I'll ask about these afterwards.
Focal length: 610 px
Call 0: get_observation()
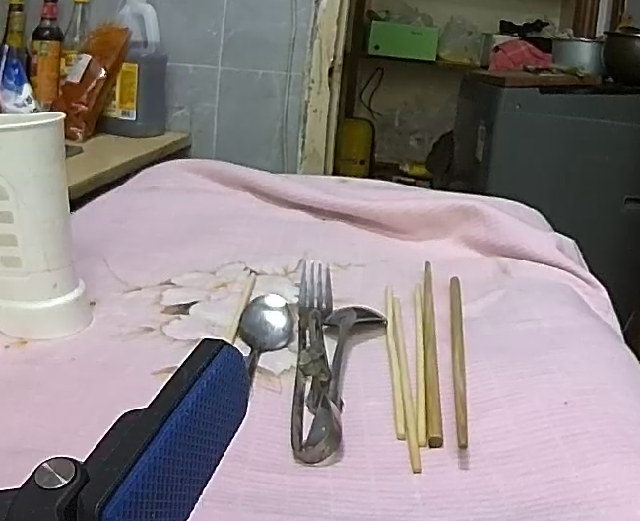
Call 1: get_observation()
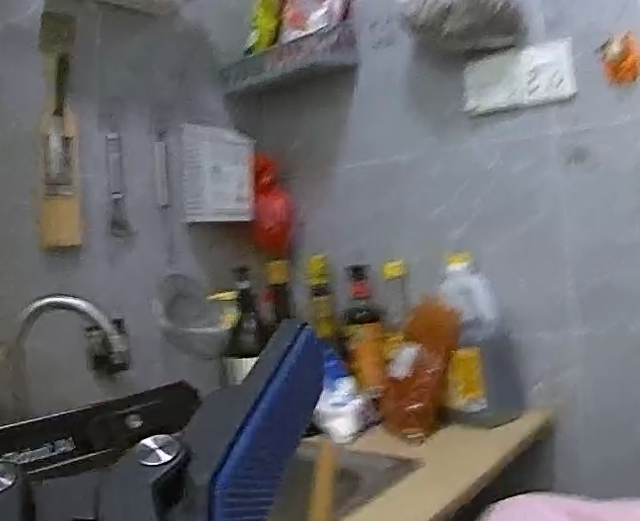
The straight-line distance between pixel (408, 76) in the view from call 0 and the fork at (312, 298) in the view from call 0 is 1929 millimetres.
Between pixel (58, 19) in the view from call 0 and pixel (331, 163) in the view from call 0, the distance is 606 millimetres.
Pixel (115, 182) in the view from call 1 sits 940 millimetres from the camera.
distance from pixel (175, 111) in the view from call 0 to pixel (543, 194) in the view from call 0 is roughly 860 millimetres
